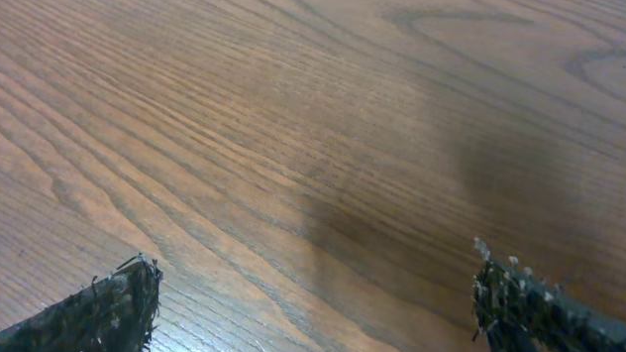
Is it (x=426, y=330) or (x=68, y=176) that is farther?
(x=68, y=176)

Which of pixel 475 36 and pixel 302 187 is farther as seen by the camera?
pixel 475 36

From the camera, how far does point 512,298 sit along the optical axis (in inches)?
2.95

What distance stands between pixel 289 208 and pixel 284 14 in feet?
0.538

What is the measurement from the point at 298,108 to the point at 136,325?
17.6 centimetres

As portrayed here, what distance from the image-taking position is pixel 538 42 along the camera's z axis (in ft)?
0.816

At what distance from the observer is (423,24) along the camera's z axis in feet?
0.841

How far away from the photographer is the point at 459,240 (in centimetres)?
19.9

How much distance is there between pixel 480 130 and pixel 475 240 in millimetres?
78

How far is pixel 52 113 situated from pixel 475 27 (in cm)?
33.3

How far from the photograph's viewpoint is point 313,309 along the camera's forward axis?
0.186 metres

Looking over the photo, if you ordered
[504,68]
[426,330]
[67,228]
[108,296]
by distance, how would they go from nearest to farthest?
1. [108,296]
2. [426,330]
3. [67,228]
4. [504,68]

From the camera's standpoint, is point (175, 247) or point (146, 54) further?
point (146, 54)

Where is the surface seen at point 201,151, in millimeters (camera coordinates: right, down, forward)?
(-77, -17, 222)

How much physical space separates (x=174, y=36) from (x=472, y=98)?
23.6 centimetres

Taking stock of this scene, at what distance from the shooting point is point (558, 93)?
0.233 m

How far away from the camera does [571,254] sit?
0.639 ft

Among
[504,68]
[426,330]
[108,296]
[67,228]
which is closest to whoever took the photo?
[108,296]

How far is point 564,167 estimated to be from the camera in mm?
214

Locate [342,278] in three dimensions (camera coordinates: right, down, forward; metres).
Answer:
(0.017, 0.061, 0.192)

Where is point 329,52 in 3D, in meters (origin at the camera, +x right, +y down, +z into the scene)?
(0.013, -0.096, 0.249)

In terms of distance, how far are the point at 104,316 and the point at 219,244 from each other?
5.03 inches

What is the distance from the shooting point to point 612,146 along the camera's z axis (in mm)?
218
